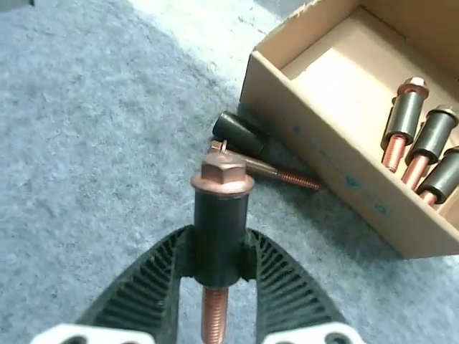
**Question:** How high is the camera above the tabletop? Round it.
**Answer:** Around 20 centimetres

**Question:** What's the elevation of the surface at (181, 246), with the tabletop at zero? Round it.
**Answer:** Around 9 centimetres

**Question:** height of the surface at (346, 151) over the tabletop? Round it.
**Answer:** Around 5 centimetres

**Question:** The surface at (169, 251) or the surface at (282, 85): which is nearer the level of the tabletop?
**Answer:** The surface at (282, 85)

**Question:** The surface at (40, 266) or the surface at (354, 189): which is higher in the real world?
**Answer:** The surface at (354, 189)

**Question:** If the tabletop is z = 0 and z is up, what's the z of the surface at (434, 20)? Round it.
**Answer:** Around 3 centimetres

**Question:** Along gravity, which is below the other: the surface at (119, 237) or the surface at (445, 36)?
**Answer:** The surface at (119, 237)

